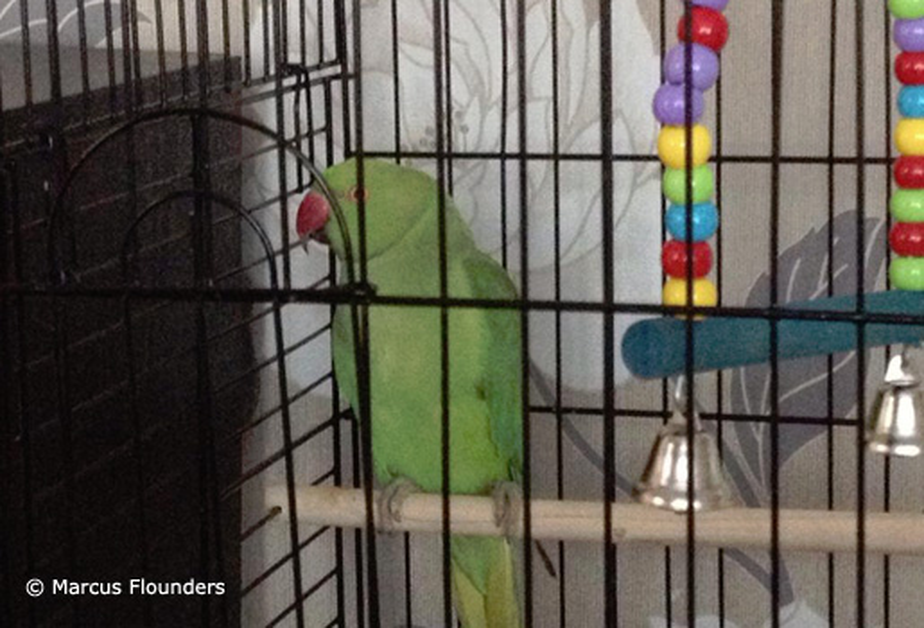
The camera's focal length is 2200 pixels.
the yellow bead at pixel x=680, y=146 real width = 1.4 centimetres.
the silver bell at pixel x=677, y=469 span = 3.5 centimetres.
the purple bead at pixel x=698, y=65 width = 1.4 centimetres.
distance camera to the yellow bead at pixel x=680, y=146 = 57.8 centimetres.
